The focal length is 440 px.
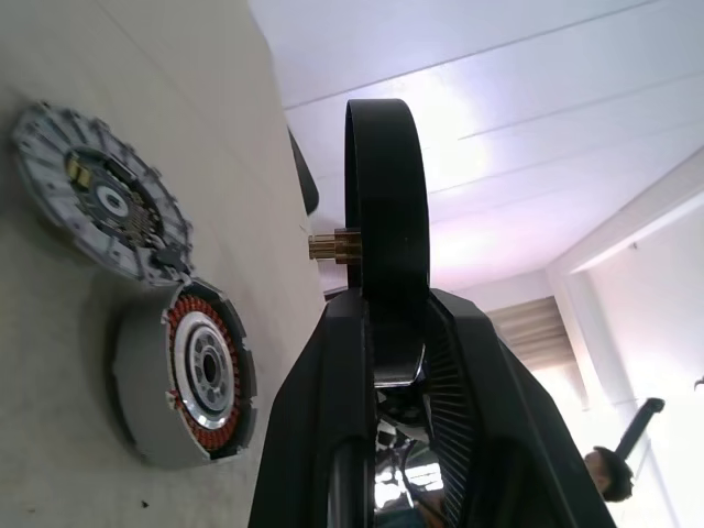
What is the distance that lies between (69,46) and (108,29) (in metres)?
0.053

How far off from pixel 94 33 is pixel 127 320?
0.538 feet

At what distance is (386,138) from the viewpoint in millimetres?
97

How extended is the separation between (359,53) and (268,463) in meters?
0.900

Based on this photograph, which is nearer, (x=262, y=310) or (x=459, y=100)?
(x=262, y=310)

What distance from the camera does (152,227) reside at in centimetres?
21.3

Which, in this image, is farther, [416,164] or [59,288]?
[59,288]

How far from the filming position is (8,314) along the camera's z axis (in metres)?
0.139

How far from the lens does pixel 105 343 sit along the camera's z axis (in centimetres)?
18.1

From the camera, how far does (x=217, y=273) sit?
12.65 inches

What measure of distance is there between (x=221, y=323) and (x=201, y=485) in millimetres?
88

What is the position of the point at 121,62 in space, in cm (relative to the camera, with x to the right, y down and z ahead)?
(-13.9, -12.4, 25.3)

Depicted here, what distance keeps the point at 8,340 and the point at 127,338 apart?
0.047 m

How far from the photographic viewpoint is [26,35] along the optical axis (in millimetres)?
178

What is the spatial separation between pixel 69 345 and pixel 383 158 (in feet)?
0.470

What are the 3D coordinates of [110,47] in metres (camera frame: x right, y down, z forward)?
(-0.141, -0.128, 0.245)

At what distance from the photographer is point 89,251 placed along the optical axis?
6.38 inches

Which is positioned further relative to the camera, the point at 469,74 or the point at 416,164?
the point at 469,74

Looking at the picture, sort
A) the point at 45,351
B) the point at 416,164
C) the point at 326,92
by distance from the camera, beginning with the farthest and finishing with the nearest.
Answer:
the point at 326,92 → the point at 45,351 → the point at 416,164

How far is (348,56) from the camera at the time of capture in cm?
84.0

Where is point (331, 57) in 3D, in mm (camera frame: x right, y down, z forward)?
(-40, -412, 833)

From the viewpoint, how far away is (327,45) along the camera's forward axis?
80.5cm

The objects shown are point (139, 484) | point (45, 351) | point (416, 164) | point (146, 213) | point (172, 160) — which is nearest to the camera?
point (416, 164)
